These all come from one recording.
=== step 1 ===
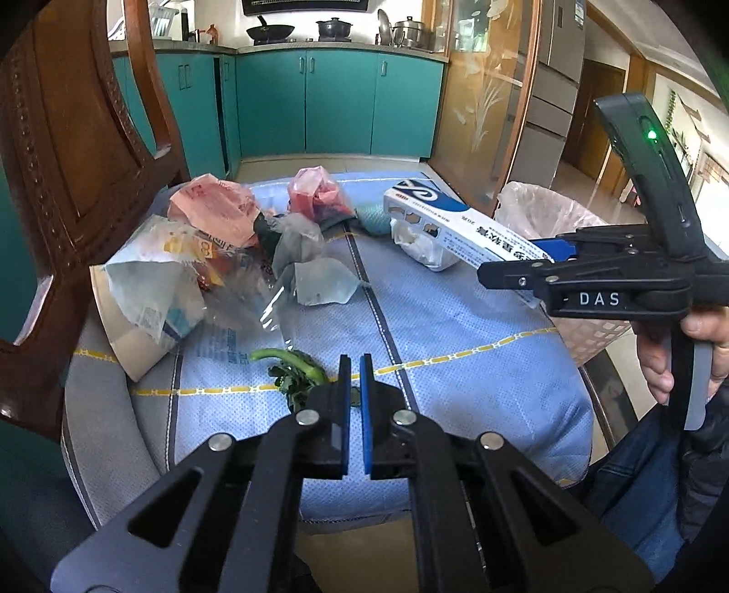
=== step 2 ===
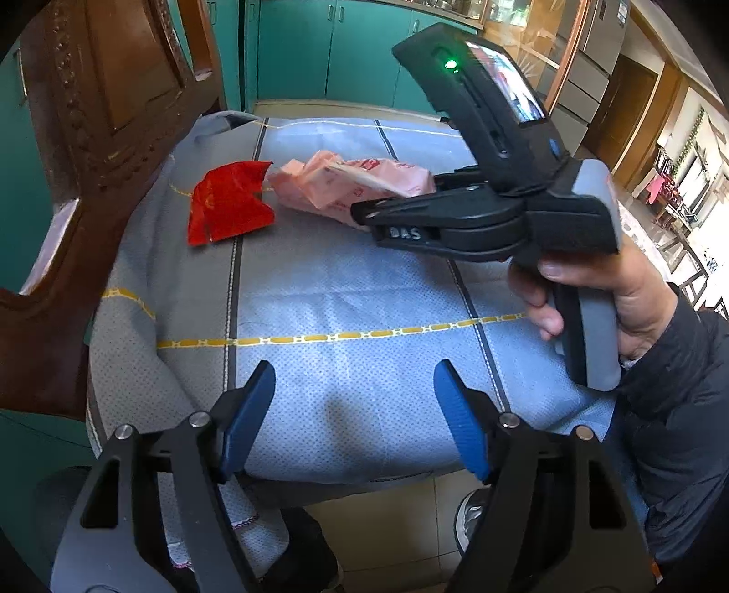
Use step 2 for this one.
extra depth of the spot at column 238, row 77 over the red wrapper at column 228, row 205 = 76.2 cm.
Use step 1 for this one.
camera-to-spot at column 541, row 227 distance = 38.6 cm.
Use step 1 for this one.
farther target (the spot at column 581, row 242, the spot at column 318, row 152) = The spot at column 318, row 152.
